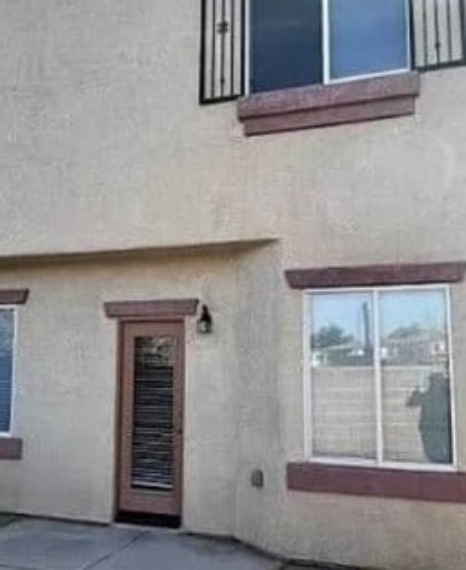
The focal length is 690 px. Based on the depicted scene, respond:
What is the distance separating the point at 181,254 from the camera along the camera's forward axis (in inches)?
330

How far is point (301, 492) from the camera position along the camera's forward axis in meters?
7.33

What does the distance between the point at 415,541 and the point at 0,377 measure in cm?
565

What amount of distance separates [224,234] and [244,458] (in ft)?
8.22

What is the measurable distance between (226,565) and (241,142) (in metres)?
4.44

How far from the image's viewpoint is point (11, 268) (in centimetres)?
940

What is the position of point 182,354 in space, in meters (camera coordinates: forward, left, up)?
(8.54, 0.63, -0.82)

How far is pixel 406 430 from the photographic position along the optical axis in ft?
23.2

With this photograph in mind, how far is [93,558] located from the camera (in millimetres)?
7428

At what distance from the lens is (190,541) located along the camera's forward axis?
318 inches

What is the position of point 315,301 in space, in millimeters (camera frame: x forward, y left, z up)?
(7442, -861, -149)

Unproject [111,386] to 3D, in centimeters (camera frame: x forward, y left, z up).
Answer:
(883, 155, -126)

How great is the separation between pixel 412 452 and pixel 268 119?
376 cm

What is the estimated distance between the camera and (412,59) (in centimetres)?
718

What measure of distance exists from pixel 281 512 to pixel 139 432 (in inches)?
86.6

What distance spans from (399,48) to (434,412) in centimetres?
378

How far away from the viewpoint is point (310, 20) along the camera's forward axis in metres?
7.69

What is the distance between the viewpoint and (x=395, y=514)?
701 centimetres
